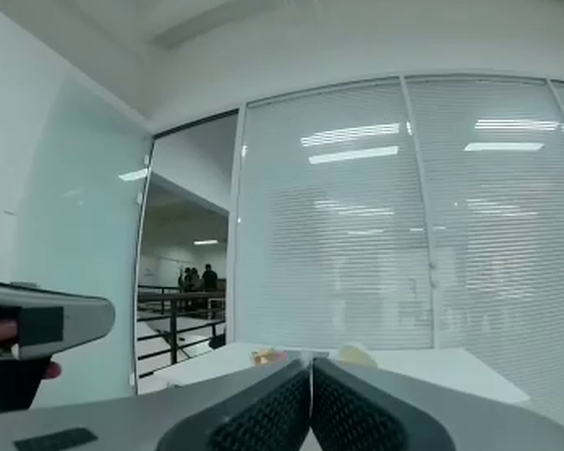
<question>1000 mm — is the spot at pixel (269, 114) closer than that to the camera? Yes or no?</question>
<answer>No.</answer>
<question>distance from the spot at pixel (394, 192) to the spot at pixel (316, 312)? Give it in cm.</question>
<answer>The Euclidean distance from the spot at pixel (394, 192) to the spot at pixel (316, 312) measures 76.4 cm.</answer>
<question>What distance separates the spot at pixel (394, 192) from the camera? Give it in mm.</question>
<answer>The depth of the spot at pixel (394, 192) is 1215 mm.</answer>
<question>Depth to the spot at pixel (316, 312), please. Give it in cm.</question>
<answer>Along the camera's viewing axis, the spot at pixel (316, 312) is 120.7 cm out.</answer>
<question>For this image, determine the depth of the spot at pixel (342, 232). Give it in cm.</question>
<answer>Seen from the camera, the spot at pixel (342, 232) lies at a depth of 126.5 cm.</answer>
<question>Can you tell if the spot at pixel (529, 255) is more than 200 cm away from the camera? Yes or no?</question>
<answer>No.</answer>
